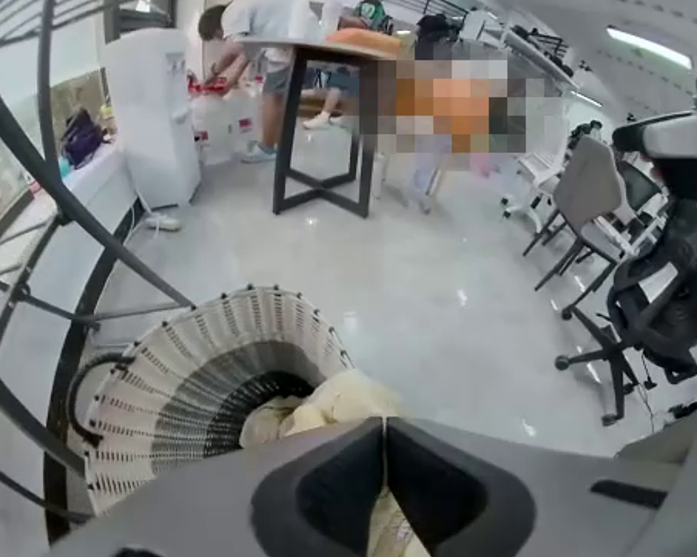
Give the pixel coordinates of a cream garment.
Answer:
[336, 408]

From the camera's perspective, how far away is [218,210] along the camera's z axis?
110.6cm

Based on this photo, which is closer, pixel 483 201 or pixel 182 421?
pixel 182 421

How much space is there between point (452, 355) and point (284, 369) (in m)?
0.574

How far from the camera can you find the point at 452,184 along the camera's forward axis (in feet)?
5.885

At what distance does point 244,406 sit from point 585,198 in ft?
4.814

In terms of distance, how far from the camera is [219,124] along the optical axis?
132.3 cm

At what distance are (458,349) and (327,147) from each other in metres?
1.897

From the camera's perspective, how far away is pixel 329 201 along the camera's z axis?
4.180ft

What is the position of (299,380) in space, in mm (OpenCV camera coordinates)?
(-122, 242, 528)

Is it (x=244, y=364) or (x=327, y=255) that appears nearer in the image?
(x=244, y=364)

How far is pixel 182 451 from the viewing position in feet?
1.072

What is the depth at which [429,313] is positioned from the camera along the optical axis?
856mm

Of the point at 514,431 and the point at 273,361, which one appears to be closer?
the point at 273,361

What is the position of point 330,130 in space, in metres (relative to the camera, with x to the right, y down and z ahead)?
(-0.214, -1.541, 2.275)

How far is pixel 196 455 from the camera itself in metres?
0.356

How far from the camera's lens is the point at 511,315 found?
0.912 meters

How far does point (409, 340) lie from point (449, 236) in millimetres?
749
